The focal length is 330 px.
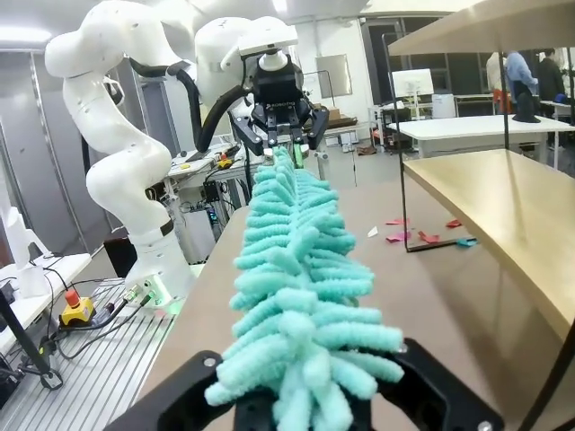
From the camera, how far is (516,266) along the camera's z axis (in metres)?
0.19

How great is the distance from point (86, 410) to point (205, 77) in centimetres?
65.4

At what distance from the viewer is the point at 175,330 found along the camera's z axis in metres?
0.46

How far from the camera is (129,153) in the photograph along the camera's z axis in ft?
2.15

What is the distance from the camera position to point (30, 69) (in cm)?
237.0

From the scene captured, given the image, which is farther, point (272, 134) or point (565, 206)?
point (272, 134)

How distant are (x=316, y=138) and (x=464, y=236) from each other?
1.139 feet

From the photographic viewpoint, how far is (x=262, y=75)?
40.6cm

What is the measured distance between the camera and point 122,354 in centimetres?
61.5

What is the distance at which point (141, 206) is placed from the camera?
0.69 metres

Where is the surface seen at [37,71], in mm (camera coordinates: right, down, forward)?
(-2761, -1690, 2482)

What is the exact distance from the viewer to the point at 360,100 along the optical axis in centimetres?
550.2

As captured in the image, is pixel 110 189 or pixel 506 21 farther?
pixel 110 189

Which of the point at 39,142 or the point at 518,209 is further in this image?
the point at 39,142

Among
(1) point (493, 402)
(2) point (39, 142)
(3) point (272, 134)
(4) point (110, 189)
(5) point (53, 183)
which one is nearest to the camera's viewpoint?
(1) point (493, 402)

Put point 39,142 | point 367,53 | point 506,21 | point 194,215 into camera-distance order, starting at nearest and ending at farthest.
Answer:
point 506,21, point 194,215, point 39,142, point 367,53

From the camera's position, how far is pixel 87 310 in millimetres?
735

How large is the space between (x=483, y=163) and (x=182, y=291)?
718 millimetres

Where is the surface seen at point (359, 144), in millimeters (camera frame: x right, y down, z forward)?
(1335, -1495, 5782)

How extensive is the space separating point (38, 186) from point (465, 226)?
368.3 centimetres

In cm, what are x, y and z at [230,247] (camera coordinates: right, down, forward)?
(-12.6, 5.0, 70.3)

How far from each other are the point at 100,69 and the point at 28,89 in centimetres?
312.9

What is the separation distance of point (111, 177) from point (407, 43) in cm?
60.7
